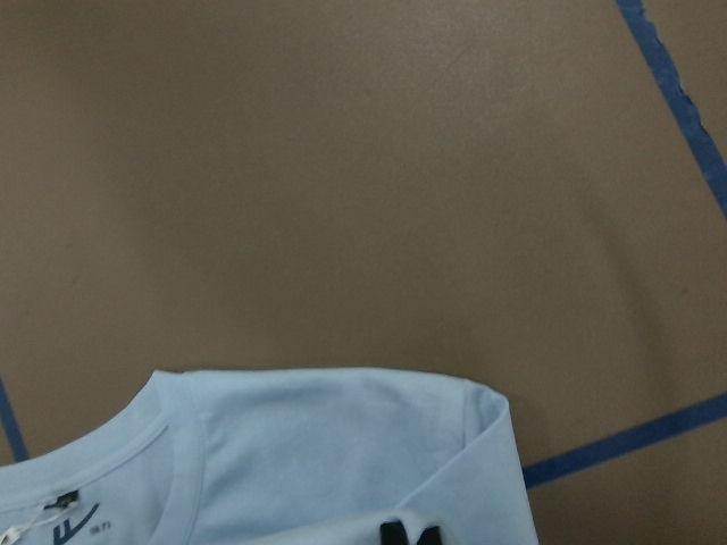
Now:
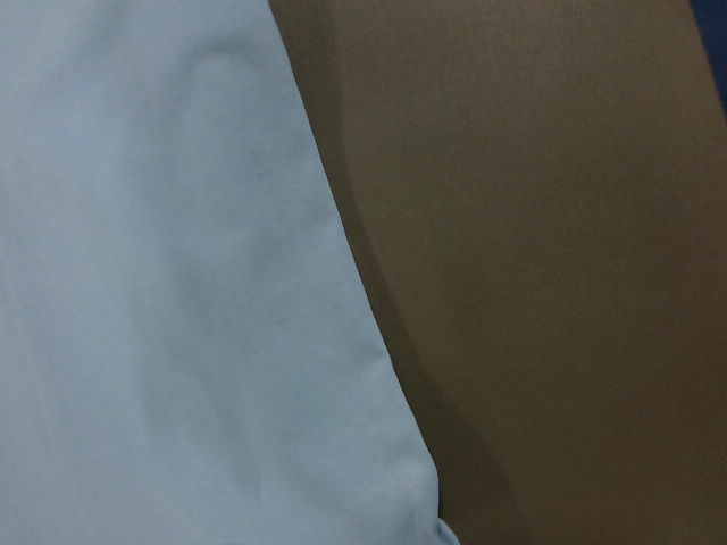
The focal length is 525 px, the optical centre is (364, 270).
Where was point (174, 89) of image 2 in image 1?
out of view
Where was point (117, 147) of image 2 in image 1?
out of view
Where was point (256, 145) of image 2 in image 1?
out of view
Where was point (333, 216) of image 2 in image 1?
out of view
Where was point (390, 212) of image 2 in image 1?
out of view
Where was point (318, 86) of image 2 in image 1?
out of view
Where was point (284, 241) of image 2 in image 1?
out of view
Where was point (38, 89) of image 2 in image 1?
out of view
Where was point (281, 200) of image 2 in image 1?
out of view
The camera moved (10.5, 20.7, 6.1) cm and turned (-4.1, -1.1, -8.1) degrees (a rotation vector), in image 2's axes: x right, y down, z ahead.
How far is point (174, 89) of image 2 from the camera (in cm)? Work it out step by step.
In image 1: out of view, so can't triangulate
Estimated depth ≈ 19.3 cm
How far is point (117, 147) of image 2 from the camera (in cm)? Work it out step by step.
In image 1: out of view, so can't triangulate
Estimated depth ≈ 20.4 cm
